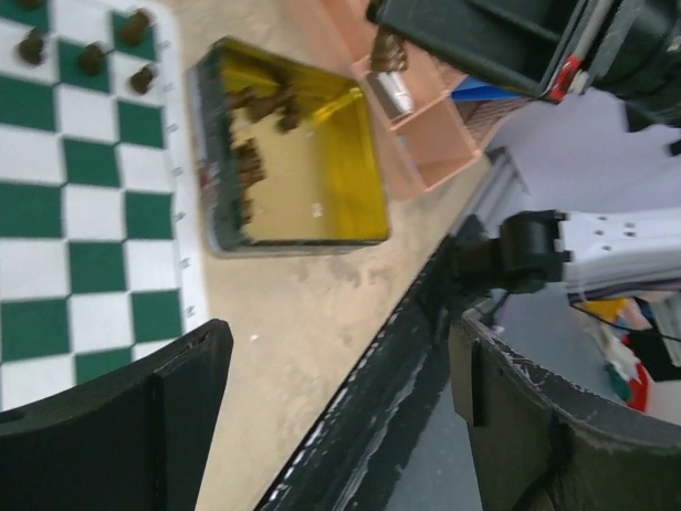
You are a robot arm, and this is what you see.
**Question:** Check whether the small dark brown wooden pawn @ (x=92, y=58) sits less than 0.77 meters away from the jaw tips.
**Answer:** yes

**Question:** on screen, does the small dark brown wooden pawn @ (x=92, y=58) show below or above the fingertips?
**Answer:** The small dark brown wooden pawn @ (x=92, y=58) appears above the fingertips in the photo.

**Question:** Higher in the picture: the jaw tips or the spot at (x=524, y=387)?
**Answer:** The jaw tips are higher in the picture.

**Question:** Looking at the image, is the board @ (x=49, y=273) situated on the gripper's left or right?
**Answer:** Left, no doubt.

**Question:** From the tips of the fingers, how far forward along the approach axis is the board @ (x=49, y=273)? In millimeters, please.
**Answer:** It's 108 millimeters.

